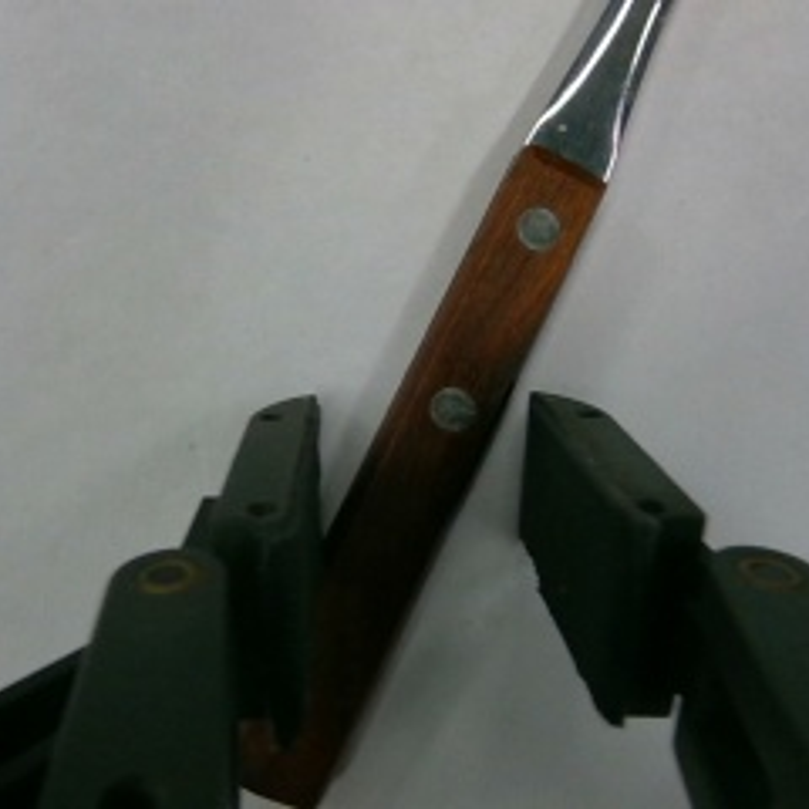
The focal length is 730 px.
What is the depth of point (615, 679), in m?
0.07
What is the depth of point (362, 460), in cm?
10.1
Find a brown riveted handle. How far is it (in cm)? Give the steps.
Pixel: (419, 463)
Edges: (369, 456), (460, 500)
Size in pixels = sqrt((460 - 369)**2 + (500 - 456)**2) = 101 px
Physical size ~ 1.3 cm
Depth = focal length * physical size / size in pixels = 730 * 1.3 / 101 = 9.4 cm
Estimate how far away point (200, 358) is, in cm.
10.7
